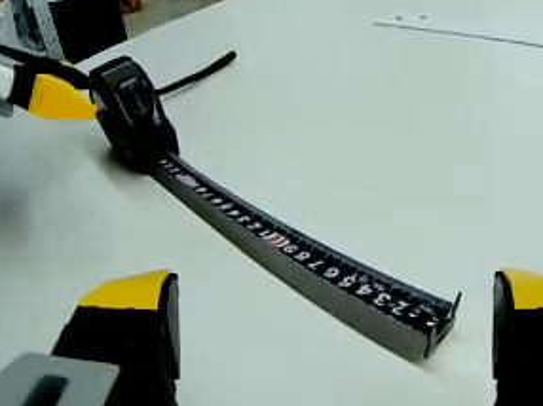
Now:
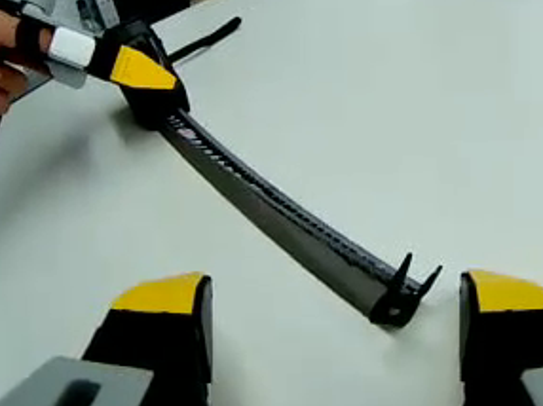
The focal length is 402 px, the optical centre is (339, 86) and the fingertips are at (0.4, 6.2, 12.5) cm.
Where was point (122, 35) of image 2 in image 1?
[116, 76]
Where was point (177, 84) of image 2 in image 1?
[167, 126]
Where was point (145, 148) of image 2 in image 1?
[137, 192]
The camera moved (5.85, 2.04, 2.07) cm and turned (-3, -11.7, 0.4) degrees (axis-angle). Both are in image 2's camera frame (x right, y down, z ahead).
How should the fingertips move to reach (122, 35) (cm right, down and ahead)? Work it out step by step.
Same point in image 1: (116, 76)
Lens distortion: noticeable, but triangulation still works here
Without the rotation = (116, 76) rotated by (3, 11.7, -0.4) degrees = (213, 58)
Shift in x = 213 - 122 = 91 px
Pixels from centre = 213 - 339 = -126 px
Depth = (focal length * move right - pixels from centre * move ahead) / shift = (402 * 5.85 - (-126) * 2.07) / 91 = (2351.7 - (-260.82)) / 91 = 2612.52 / 91 = 28.7 cm
Right of the camera ≈ -17.4 cm
Down from the camera ≈ -4.1 cm
Offset = (right, down, depth) - fingertips = (-17.4, -4.1, 28.7) - (0.4, 6.2, 12.5) = (-17.8, -10.3, 16.2) cm
Between the fingers? no
